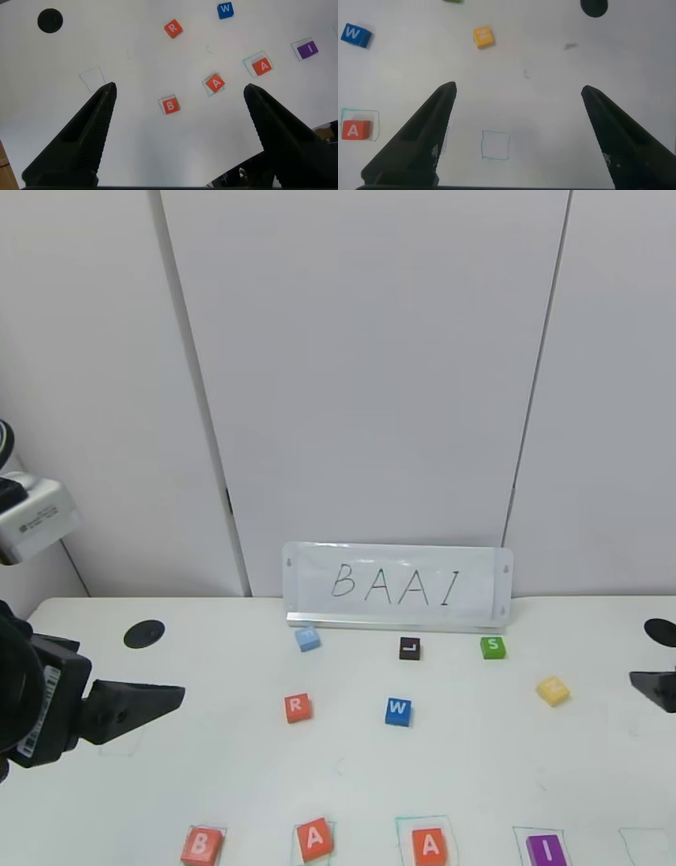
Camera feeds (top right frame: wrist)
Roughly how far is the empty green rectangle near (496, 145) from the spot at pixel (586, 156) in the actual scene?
Approximately 17.4 centimeters.
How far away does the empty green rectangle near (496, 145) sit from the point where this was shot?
Approximately 30.7 centimeters.
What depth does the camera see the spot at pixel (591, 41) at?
Approximately 33.8 centimeters.
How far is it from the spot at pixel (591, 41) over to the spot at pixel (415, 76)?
Approximately 33.8 centimeters.
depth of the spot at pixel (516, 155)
Approximately 31.0 centimeters.
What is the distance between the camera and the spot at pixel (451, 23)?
Approximately 30.8 centimeters.
